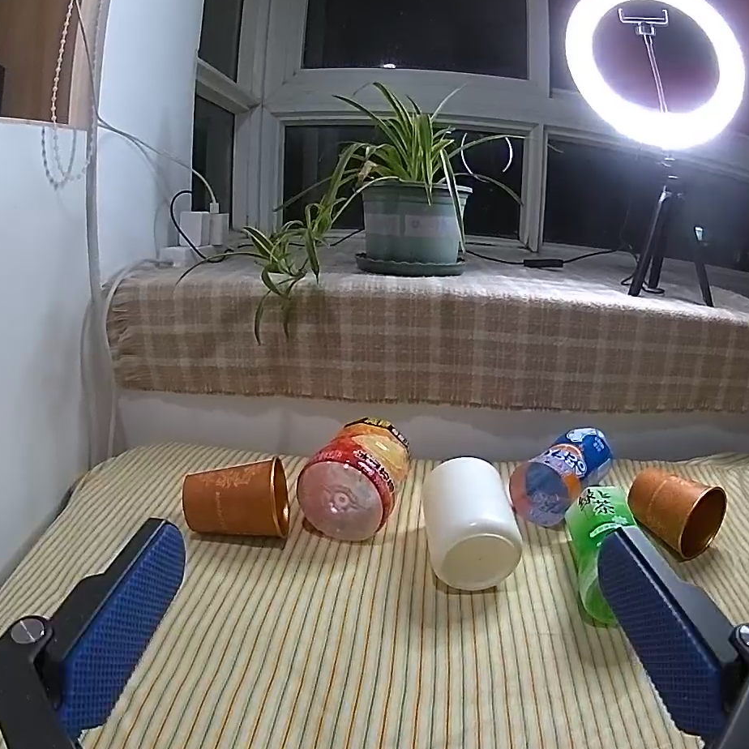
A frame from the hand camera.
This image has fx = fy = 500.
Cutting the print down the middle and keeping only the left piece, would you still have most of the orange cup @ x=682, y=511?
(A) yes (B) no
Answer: (B)
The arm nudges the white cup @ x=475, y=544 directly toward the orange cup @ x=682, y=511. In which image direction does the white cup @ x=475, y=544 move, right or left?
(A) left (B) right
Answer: (B)
